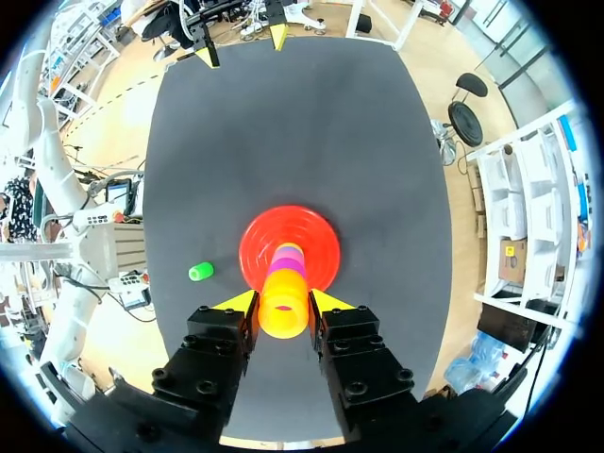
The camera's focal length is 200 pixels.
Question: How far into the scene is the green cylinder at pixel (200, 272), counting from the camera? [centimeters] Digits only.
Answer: 29.9

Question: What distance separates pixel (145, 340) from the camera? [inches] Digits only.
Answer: 41.7

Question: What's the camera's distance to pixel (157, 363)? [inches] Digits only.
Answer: 42.1

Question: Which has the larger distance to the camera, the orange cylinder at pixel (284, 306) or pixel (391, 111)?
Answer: pixel (391, 111)

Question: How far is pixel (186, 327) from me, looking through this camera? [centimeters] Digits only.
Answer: 34.2

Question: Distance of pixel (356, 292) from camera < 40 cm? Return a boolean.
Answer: True

